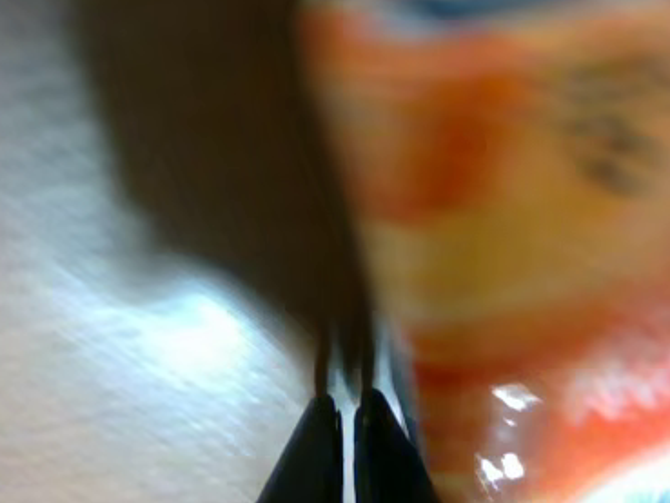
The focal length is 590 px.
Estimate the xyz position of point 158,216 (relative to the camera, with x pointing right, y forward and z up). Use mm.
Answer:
(-23, 77, 5)

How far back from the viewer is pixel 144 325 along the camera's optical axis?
8.7 centimetres

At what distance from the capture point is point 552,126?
74mm

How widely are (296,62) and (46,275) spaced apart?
0.04 m

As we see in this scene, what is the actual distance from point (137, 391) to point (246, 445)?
0.074 ft

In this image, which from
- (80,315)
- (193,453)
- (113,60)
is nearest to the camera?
(113,60)

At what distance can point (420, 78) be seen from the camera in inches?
2.72

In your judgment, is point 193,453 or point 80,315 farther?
point 193,453

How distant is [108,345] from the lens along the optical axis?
8.9cm

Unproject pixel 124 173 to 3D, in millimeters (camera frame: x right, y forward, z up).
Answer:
(-26, 73, 10)

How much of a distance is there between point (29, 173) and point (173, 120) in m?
0.02

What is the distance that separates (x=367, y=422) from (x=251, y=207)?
33mm

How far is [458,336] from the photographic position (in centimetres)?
8.9

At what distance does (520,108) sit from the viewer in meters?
0.07

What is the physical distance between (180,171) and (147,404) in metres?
0.04

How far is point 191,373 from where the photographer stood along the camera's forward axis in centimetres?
9.4

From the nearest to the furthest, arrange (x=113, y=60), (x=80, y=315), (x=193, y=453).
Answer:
(x=113, y=60)
(x=80, y=315)
(x=193, y=453)

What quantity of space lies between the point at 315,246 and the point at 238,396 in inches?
1.30

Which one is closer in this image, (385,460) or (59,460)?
(385,460)

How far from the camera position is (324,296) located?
0.283 ft

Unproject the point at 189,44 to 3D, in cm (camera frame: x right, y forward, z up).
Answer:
(-1.6, 6.4, 2.3)

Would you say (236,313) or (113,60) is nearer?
(113,60)

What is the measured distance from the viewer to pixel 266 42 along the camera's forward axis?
65mm
